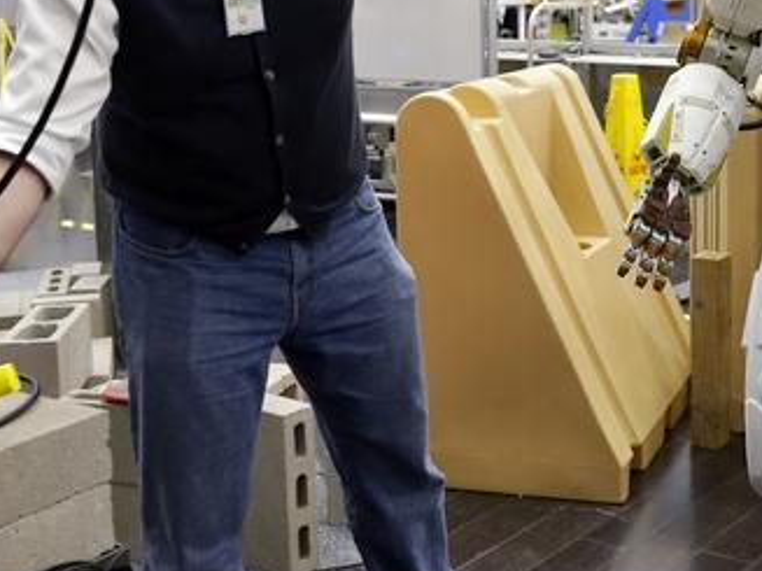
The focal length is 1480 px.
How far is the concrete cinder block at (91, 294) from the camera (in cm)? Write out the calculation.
Edges: (91, 271), (98, 336)
Real span ≈ 22.4 cm
Span in pixels = sqrt((98 - 91)^2 + (336 - 271)^2) = 65 px
Depth = focal length * real span / span in pixels = 1480 * 22.4 / 65 = 510.0 cm
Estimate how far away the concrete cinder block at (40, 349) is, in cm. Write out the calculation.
Edges: (0, 349), (93, 349)
Real span ≈ 26.5 cm
Span in pixels = 93 - 0 = 93 px
Depth = focal length * real span / span in pixels = 1480 * 26.5 / 93 = 421.7 cm
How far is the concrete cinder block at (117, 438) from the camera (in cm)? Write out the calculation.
Edges: (106, 380), (120, 484)
Real span ≈ 26.3 cm
Span in pixels = sqrt((120 - 106)^2 + (484 - 380)^2) = 105 px
Depth = focal length * real span / span in pixels = 1480 * 26.3 / 105 = 370.7 cm
